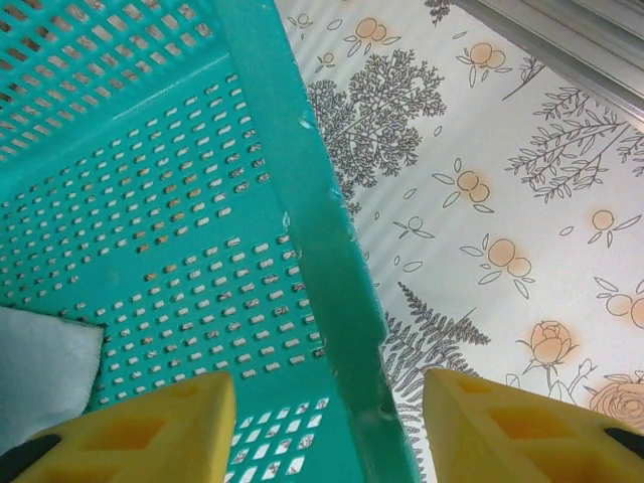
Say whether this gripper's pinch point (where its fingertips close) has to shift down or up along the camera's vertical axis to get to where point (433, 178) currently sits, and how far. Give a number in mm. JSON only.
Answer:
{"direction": "up", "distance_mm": 66}

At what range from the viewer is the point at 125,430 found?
0.071 meters

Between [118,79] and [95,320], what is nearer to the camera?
[118,79]

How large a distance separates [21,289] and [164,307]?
0.122 metres

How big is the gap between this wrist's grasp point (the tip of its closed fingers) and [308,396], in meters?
0.122

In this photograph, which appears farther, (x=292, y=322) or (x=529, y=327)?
(x=292, y=322)

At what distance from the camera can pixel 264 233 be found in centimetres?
21.5

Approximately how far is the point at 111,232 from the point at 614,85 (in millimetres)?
280

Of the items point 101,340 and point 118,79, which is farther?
point 101,340

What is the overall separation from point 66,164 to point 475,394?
283mm

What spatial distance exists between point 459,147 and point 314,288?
12.6 cm

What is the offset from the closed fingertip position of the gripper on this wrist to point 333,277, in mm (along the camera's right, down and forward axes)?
(1, -27, 3)

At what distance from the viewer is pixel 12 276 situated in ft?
0.890

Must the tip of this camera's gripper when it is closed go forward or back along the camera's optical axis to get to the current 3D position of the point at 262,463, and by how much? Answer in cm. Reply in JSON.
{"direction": "forward", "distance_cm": 8.2}

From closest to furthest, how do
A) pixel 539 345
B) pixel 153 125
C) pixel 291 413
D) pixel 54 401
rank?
pixel 539 345, pixel 291 413, pixel 153 125, pixel 54 401

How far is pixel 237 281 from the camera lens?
0.220 metres

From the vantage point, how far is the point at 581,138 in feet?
0.565

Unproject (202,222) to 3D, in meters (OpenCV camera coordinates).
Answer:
(-0.071, -0.011, 0.228)

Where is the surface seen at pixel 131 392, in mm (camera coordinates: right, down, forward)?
(-120, 94, 241)

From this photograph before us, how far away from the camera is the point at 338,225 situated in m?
0.097

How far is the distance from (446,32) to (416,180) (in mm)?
74

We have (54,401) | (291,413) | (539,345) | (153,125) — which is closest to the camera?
(539,345)

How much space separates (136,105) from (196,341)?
14.9cm

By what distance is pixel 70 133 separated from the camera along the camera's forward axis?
0.813ft

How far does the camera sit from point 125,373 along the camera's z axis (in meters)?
0.242

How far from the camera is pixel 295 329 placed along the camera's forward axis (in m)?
0.209

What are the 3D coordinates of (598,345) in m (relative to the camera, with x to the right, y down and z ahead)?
(0.118, 0.045, 0.168)
